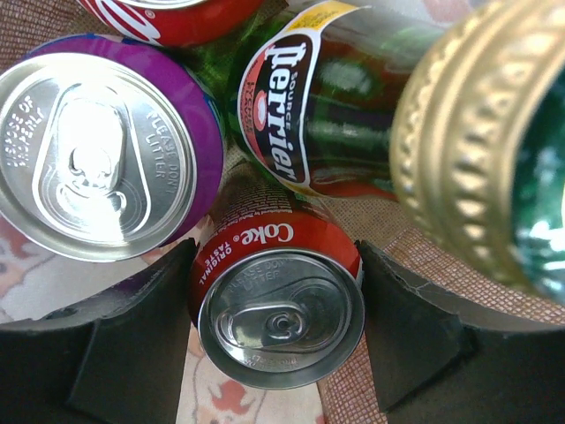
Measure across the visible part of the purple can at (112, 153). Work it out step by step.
Real size ~ 6.0 cm
Endpoints: (112, 36), (112, 261)
Size in pixels = 261 - 36 = 225 px
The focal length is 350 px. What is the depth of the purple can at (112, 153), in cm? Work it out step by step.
Distance from the camera = focal length * real size / size in pixels = 350 * 6.0 / 225 = 9.3 cm
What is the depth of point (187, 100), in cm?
9.1
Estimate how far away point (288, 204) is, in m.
0.119
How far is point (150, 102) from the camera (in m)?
0.084
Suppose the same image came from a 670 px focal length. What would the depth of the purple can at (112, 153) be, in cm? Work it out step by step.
Distance from the camera = focal length * real size / size in pixels = 670 * 6.0 / 225 = 17.9 cm
